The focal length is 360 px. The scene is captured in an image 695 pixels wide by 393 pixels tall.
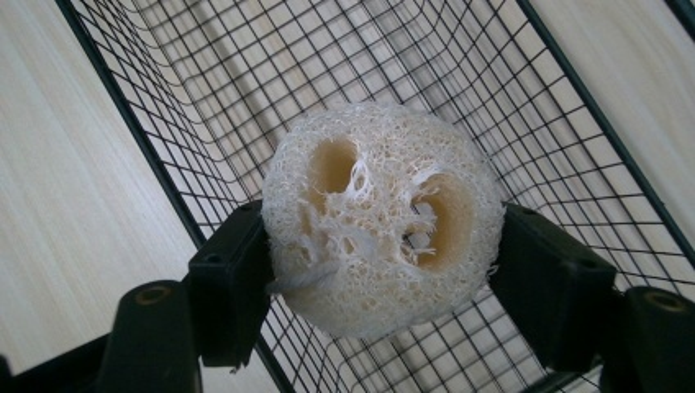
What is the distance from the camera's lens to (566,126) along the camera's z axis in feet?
0.664

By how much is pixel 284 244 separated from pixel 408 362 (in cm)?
15.3

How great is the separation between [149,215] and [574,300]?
20.7 cm

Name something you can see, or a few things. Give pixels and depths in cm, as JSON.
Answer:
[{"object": "pale loofah slice", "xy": [381, 216], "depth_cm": 7.3}]

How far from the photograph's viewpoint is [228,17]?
8.24 inches

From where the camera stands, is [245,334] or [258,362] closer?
[245,334]

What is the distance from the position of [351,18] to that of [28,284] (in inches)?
9.46

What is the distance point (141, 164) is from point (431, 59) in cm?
17.9

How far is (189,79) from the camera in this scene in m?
0.208

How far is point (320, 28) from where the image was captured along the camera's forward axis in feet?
0.684

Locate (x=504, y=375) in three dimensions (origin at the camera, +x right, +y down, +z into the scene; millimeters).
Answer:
(87, 99, 195)

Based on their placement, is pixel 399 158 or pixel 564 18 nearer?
pixel 399 158

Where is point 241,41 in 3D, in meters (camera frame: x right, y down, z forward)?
(-0.062, -0.091, 0.209)

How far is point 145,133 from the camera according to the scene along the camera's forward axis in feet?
0.412

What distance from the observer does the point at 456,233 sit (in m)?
0.076

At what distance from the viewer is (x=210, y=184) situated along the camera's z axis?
7.96 inches

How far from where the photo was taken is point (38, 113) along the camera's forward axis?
20.8 cm
